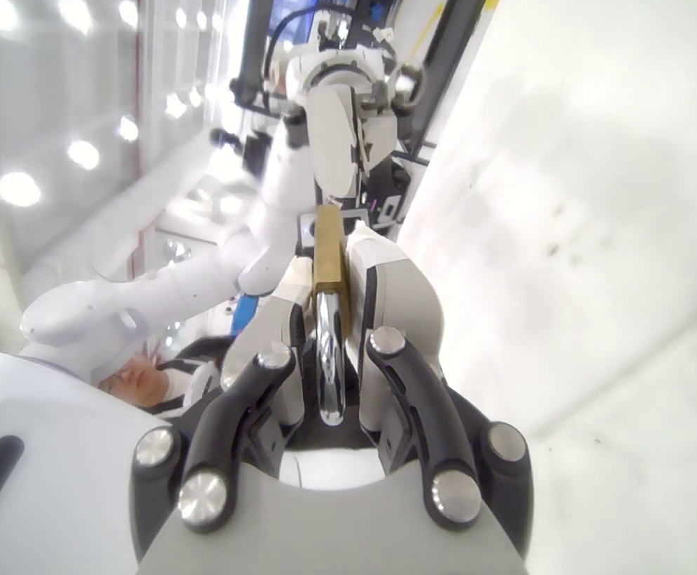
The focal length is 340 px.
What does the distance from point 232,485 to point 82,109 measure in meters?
5.508

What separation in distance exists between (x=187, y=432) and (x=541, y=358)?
10.62 inches

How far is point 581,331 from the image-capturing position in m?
0.238

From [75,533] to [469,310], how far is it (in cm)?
40.8

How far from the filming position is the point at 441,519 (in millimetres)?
58

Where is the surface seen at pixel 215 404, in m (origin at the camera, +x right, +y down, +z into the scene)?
(-0.029, 0.025, 0.073)

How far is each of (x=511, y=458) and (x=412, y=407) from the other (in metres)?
0.023

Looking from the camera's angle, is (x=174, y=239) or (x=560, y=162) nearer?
(x=560, y=162)

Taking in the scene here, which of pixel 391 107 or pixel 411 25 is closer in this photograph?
pixel 391 107

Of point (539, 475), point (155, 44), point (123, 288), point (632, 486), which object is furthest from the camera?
point (155, 44)

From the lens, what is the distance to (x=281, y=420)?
0.267ft

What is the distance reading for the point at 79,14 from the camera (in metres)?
3.329

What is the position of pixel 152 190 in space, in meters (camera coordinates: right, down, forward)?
(-2.997, -1.475, 4.945)

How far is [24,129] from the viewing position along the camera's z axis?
3329 millimetres

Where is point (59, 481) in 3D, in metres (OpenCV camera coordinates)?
(-0.242, 0.163, 0.267)

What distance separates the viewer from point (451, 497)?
6.0 centimetres

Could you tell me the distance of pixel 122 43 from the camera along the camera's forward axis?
3.940 metres

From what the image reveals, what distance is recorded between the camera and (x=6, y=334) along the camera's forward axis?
387.4cm

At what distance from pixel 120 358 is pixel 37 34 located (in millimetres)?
4762

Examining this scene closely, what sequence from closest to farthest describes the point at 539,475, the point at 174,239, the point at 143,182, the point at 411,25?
the point at 539,475, the point at 411,25, the point at 143,182, the point at 174,239

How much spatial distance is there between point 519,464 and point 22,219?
5390 millimetres

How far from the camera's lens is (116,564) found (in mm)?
256

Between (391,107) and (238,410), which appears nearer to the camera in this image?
(238,410)
